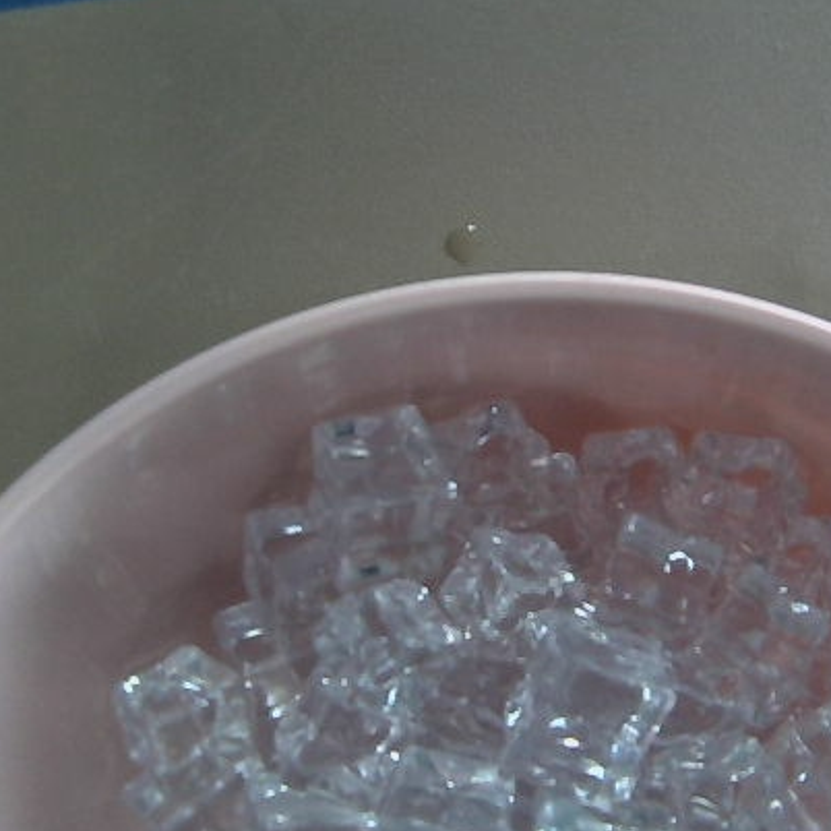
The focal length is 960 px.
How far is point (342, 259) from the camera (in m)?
0.221
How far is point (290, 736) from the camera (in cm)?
17.9
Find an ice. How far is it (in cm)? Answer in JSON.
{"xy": [594, 697], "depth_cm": 17.4}
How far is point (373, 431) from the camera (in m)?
0.173
